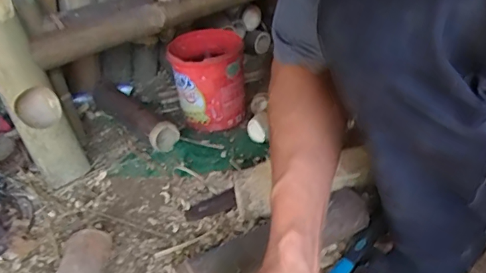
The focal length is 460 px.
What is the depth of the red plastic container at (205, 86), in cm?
89.7
